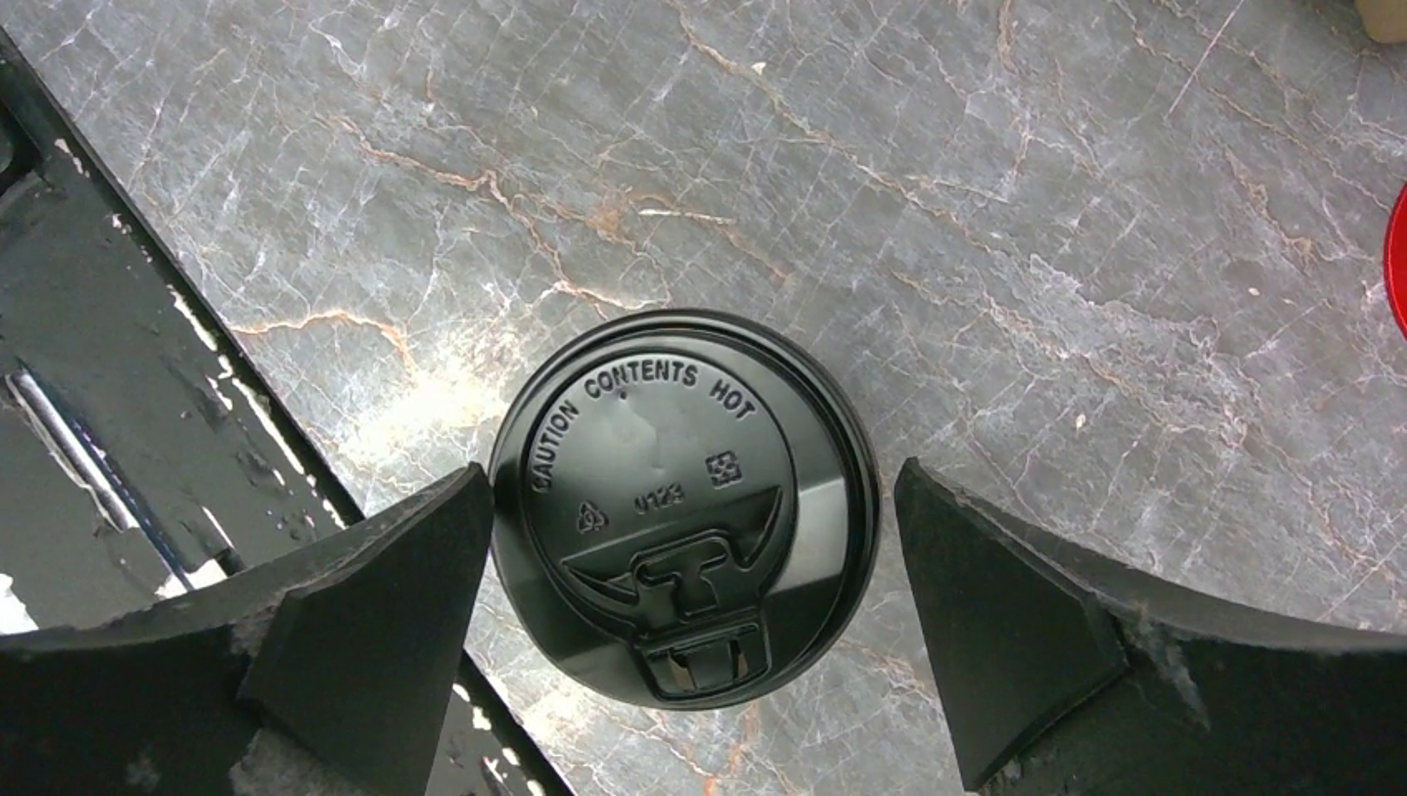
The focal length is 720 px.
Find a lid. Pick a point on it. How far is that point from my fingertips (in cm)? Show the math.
Where the fingertips would meet: at (692, 481), depth: about 15.0 cm
Lid: at (686, 488), depth: about 14.9 cm
Ahead = object depth - fingertip depth = 14.9 - 15.0 = -0.1 cm
Right of the fingertips: about -0.1 cm
Down from the fingertips: about 0.2 cm
Straight-line distance = sqrt(ahead^2 + right^2 + down^2) = sqrt((-0.1)^2 + (-0.1)^2 + 0.2^2) = 0.2 cm
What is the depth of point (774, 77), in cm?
25.6
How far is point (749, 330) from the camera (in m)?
0.151
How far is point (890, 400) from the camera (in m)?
0.254
